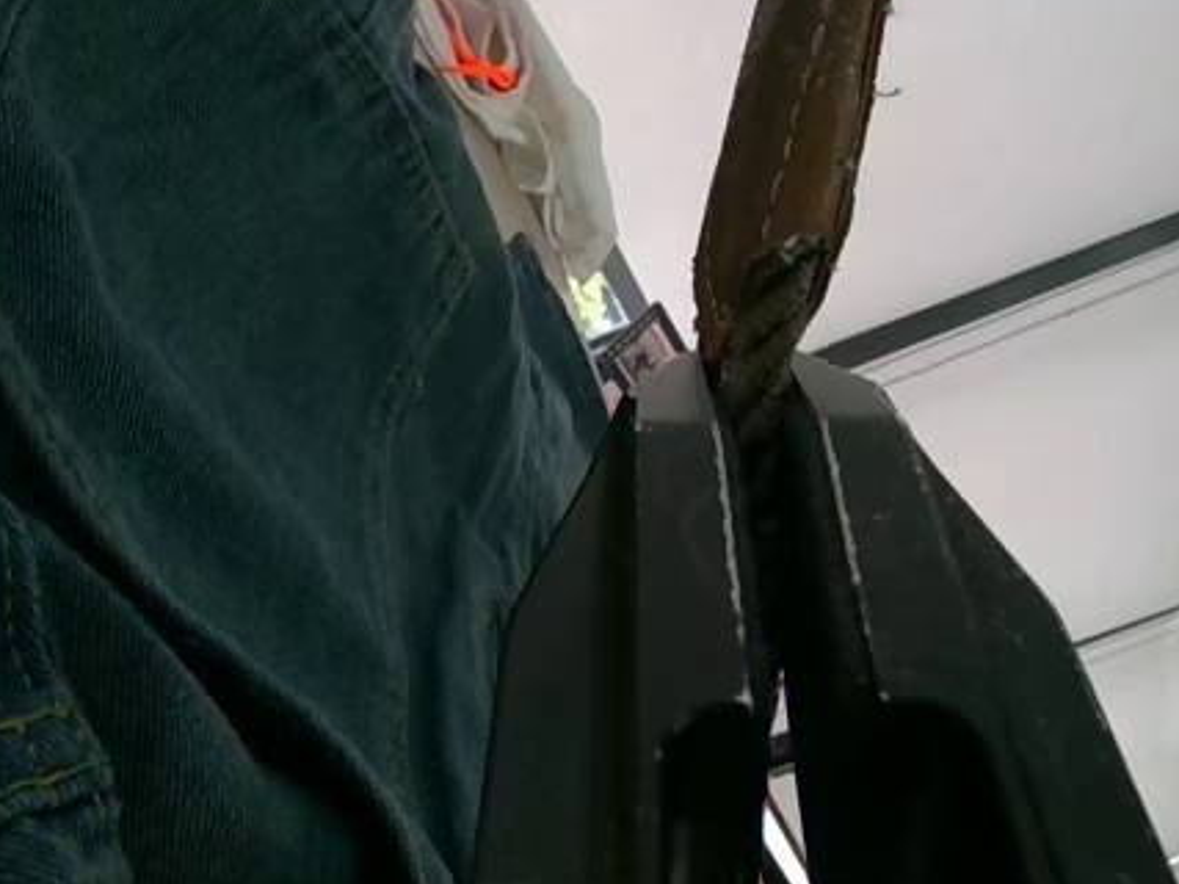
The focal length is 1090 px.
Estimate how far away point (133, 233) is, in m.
0.195
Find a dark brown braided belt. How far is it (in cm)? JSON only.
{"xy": [799, 100], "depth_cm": 9.1}
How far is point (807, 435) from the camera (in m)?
0.077
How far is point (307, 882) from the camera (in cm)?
15.4
